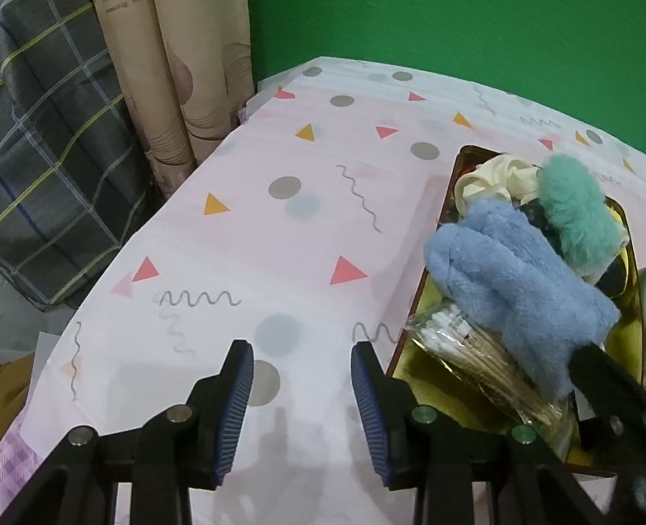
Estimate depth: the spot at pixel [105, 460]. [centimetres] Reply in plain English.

I'd estimate 6.0 centimetres.

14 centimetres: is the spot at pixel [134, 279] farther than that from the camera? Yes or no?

yes

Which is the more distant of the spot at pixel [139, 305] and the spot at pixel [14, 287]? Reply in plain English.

The spot at pixel [14, 287] is further away.

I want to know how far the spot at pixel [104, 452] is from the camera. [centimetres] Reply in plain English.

6.2 centimetres, roughly.

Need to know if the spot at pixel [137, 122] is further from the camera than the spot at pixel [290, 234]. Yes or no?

yes

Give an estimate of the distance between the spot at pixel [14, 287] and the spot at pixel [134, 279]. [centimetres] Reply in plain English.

Around 47.8 centimetres, point to point.

